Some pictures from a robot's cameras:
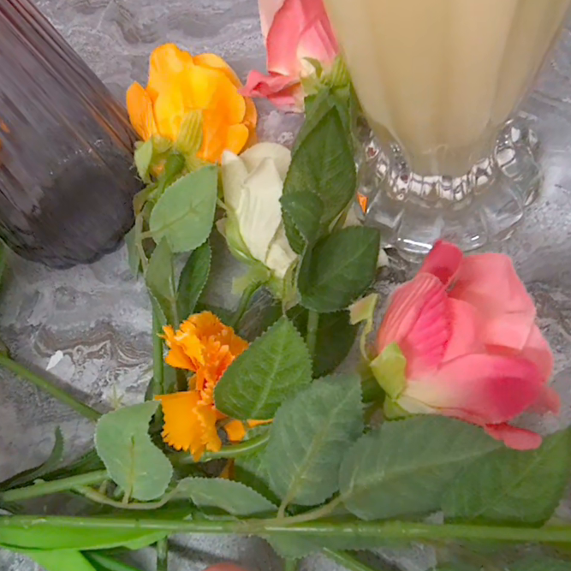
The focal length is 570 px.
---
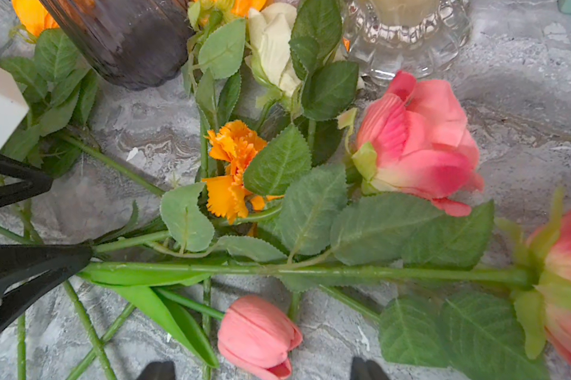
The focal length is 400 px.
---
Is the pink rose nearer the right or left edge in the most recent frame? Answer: right
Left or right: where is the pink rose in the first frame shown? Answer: right
